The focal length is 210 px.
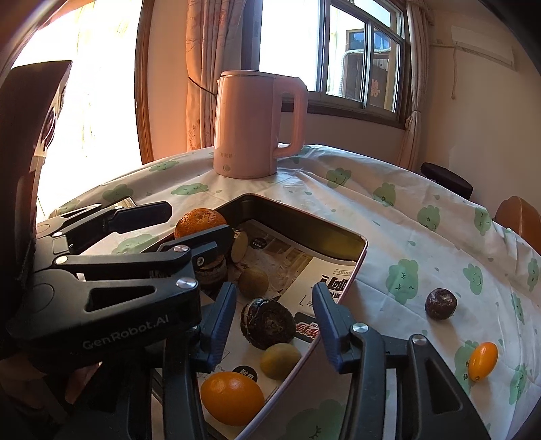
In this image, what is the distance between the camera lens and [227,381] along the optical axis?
91mm

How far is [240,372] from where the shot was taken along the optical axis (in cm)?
12.2

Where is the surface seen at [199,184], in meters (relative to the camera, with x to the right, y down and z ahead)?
(-0.138, -0.092, 0.367)

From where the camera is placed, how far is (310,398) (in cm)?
10.7

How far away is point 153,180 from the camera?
1.165 feet

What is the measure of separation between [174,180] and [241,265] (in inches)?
10.78

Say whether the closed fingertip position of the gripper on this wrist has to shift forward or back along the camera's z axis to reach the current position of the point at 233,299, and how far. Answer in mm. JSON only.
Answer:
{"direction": "back", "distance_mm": 24}

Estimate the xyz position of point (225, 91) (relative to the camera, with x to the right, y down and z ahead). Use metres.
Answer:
(-0.088, -0.262, 0.313)

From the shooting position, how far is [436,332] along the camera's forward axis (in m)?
0.14

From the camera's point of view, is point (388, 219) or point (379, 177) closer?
point (388, 219)

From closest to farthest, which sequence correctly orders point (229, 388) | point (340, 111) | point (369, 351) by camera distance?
point (369, 351) < point (229, 388) < point (340, 111)

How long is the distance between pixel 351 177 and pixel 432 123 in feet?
7.66

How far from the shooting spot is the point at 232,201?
0.23 m

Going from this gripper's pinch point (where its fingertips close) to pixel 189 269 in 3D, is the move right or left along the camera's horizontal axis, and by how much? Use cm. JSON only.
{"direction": "left", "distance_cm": 3.6}

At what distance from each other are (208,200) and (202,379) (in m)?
0.26

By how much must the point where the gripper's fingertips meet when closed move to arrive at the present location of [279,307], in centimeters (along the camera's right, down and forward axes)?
(0.4, 1.7, 1.4)

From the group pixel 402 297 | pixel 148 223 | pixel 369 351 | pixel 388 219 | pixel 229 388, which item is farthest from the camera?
pixel 388 219

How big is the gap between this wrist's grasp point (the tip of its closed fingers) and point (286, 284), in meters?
0.07

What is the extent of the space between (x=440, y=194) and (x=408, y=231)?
0.12m

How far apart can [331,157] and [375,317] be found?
1.088ft

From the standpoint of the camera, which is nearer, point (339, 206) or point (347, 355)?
point (347, 355)

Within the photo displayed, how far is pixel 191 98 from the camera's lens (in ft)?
2.51

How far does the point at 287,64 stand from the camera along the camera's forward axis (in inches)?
39.51

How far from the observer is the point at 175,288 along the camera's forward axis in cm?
6.4

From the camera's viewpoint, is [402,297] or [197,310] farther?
[402,297]

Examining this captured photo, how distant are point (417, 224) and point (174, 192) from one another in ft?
1.41

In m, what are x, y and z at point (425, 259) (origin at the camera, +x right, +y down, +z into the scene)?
(0.205, 0.035, 0.224)
